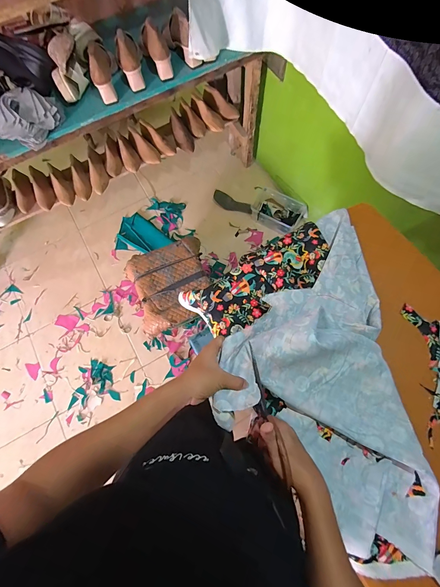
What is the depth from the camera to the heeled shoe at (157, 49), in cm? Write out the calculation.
Opposite edges: (143, 23), (172, 78)
Real size across the line of sight ≈ 19.7 cm
Size in pixels = sqrt((172 - 143)^2 + (78 - 23)^2) = 62 px
Focal length ≈ 290 px
Depth = focal length * real size / size in pixels = 290 * 19.7 / 62 = 92.1 cm
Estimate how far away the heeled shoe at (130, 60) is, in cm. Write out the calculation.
Opposite edges: (121, 29), (138, 92)
Real size across the line of sight ≈ 20.6 cm
Size in pixels = sqrt((138 - 121)^2 + (92 - 29)^2) = 65 px
Depth = focal length * real size / size in pixels = 290 * 20.6 / 65 = 91.9 cm
